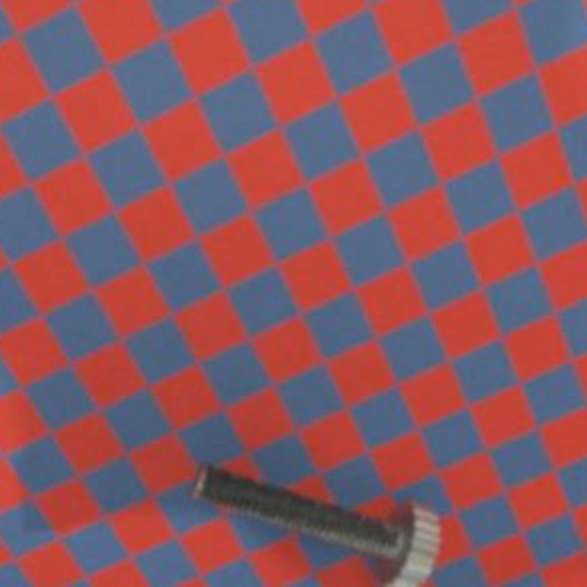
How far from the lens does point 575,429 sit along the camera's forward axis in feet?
0.471

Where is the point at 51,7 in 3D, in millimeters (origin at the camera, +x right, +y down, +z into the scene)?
(-32, -37, 118)

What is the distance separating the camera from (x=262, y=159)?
126mm

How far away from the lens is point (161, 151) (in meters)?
0.124

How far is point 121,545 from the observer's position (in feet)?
0.466

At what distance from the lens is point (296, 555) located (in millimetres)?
146

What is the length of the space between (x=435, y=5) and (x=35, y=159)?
58mm

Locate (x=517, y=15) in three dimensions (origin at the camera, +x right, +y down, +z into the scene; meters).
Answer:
(0.030, -0.037, 0.124)

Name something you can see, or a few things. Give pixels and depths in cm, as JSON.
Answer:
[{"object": "bolt", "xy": [390, 539], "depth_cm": 13.6}]

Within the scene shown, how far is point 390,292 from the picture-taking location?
0.134 meters

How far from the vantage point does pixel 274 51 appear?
0.400 ft

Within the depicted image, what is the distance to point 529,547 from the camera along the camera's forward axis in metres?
0.150
